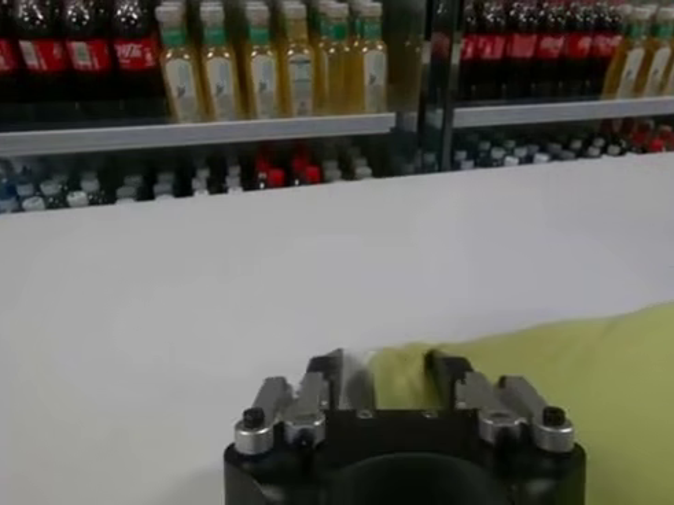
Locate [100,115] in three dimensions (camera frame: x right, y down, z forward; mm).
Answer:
(-425, -246, 839)

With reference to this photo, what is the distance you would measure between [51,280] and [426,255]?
0.253 meters

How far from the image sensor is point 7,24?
751 mm

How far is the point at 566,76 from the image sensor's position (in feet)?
3.294

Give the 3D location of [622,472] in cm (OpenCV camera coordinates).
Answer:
(12.0, 9.3, 18.1)

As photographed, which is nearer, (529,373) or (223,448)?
(223,448)

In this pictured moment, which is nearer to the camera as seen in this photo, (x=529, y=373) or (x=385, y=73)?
(x=529, y=373)

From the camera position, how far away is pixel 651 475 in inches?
7.07

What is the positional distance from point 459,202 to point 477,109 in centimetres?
63.9

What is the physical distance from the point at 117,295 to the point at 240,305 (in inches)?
3.13

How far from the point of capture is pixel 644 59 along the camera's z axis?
1.022 meters

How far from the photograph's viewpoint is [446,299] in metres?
0.283

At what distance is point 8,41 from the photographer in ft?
2.485

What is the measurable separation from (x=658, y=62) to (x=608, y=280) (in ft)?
3.383

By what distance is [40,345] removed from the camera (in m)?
0.252

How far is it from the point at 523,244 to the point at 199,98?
708mm

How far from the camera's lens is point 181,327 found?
0.263 m

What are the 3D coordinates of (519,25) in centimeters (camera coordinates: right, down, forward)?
(38.1, -47.3, 92.6)

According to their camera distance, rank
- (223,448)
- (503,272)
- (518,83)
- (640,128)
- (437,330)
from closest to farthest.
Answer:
(223,448)
(437,330)
(503,272)
(518,83)
(640,128)

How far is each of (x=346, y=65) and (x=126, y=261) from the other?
2.311 ft

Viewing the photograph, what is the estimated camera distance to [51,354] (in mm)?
246

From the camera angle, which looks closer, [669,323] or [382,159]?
[669,323]

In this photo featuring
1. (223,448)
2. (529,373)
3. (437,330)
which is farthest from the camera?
(437,330)
